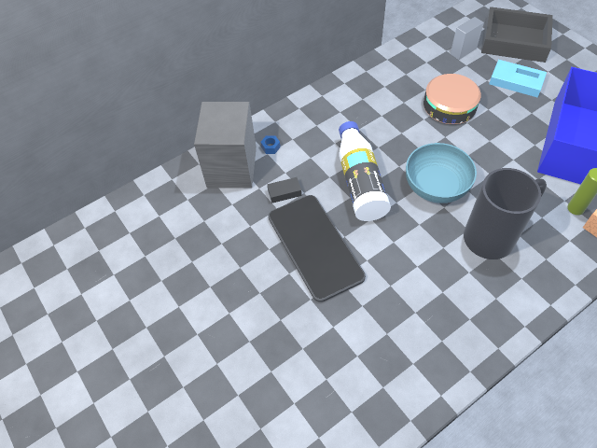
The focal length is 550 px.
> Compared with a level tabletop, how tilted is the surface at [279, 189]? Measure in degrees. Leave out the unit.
1
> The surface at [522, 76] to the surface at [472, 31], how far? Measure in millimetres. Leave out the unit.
111
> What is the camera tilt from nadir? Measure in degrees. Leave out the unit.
33
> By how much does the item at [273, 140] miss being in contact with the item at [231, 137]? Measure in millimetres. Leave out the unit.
8
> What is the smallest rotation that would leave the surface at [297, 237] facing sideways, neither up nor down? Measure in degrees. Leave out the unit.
90
